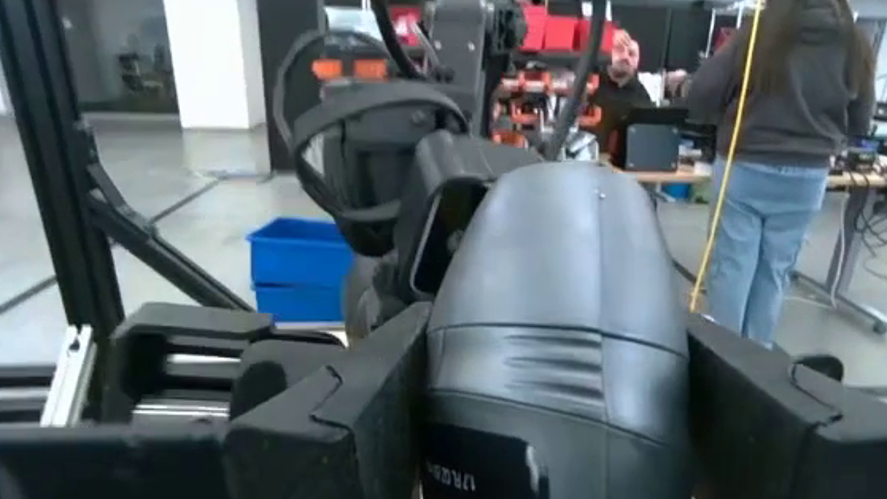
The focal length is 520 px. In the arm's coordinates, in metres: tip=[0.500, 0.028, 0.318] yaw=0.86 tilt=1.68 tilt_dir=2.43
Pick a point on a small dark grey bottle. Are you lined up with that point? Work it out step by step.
Small dark grey bottle: at (557, 310)
Where the gripper would land if lowered vertically: (536, 321)
Error right in the picture ≈ 0.001 m
Error up in the picture ≈ -0.024 m (as if seen from straight overhead; perspective puts the point's pixel above the landing spot)
Picture right, in the arm's axes = (cos(yaw), sin(yaw)) = (cos(0.86), sin(0.86)) = (0.652, 0.758)
Picture up, in the arm's axes = (-sin(yaw), cos(yaw)) = (-0.758, 0.652)
Move = error right · picture right + error up · picture up = 0.001 · (0.652, 0.758) + (-0.024) · (-0.758, 0.652) = (0.019, -0.015) m
New position = tip + move = (0.500, 0.028) + (0.019, -0.015) = (0.519, 0.013) m
Distance to move = √(0.019² + (-0.015)²) = 0.024 m
Lined up (within 0.02 m)? 0.024 ≥ 0.02, so no
